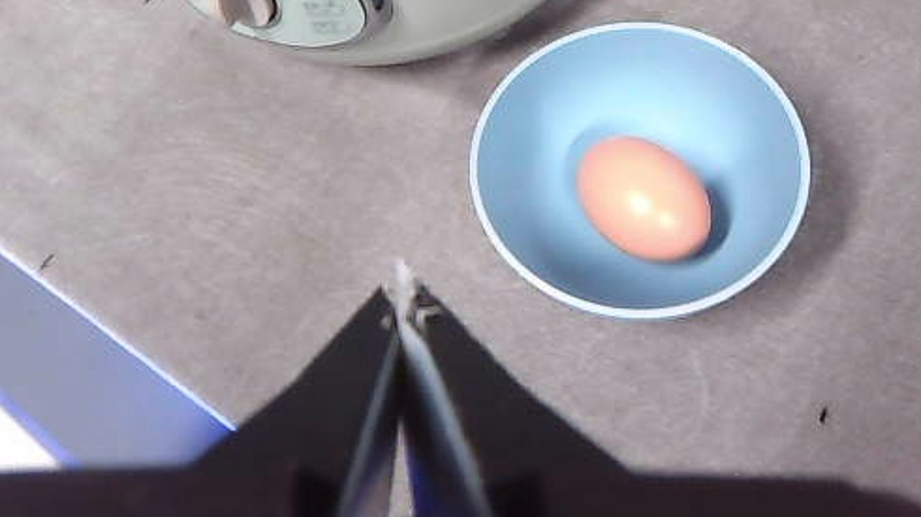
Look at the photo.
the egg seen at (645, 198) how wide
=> 0.06 m
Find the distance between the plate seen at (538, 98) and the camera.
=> 0.35 m
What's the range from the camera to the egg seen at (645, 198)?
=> 0.32 m
